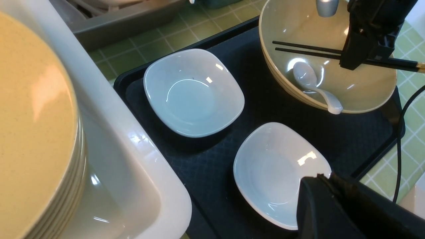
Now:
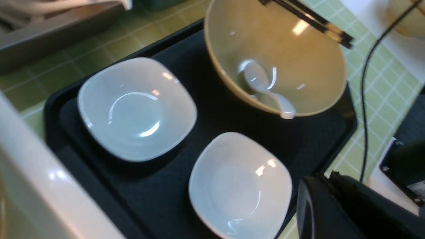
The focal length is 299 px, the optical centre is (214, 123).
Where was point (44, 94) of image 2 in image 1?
[114, 73]
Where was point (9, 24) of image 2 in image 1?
[89, 12]
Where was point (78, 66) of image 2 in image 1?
[143, 52]
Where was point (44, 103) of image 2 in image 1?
[114, 81]
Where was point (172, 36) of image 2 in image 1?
[227, 31]
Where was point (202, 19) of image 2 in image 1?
[255, 18]
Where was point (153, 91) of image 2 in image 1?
[206, 79]
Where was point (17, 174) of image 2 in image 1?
[101, 124]
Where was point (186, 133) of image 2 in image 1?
[233, 119]
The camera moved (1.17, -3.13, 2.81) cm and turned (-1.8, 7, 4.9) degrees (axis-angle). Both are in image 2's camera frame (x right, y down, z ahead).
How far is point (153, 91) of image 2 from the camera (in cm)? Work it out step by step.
Same point in image 1: (206, 79)
Lens distortion: small
Without the rotation = (206, 79) rotated by (1.8, -7, -4.9) degrees = (165, 71)
Disparity in y = 71 - 91 = -20 px
Pixels from centre = 71 - 123 = -52 px
Depth = (focal length * move down - pixels from centre * move ahead) / disparity = (299 * (-3.13) - (-52) * 2.81) / (-20) = (-935.87 - (-146.12)) / (-20) = -789.75 / (-20) = 39.5 cm
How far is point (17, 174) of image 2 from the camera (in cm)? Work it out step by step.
Same point in image 1: (101, 124)
Lens distortion: small
Without the rotation = (101, 124) rotated by (1.8, -7, -4.9) degrees = (57, 126)
Disparity in y = 126 - 174 = -48 px
Pixels from centre = 126 - 123 = 3 px
Depth = (focal length * move down - pixels from centre * move ahead) / disparity = (299 * (-3.13) - 3 * 2.81) / (-48) = (-935.87 - 8.43) / (-48) = -944.3 / (-48) = 19.7 cm
